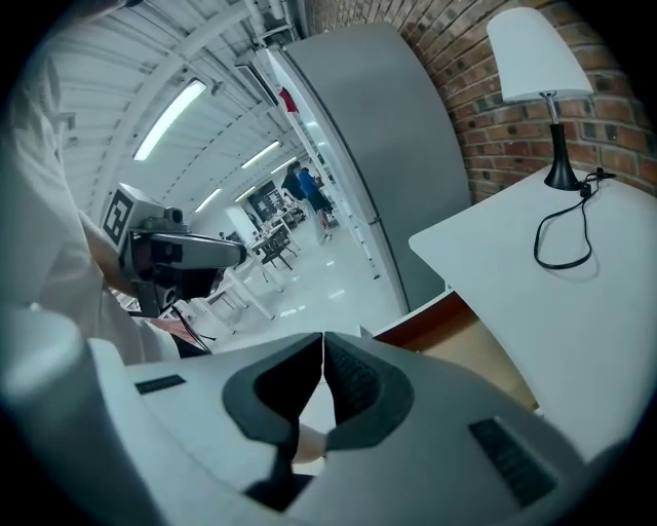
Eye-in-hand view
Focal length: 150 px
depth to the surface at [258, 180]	3.8m
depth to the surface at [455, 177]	0.5m
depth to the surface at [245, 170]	3.7m
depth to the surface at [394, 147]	0.5m
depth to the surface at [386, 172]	0.5m
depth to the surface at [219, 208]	3.9m
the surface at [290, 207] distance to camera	4.2m
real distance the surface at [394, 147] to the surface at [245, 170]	4.5m
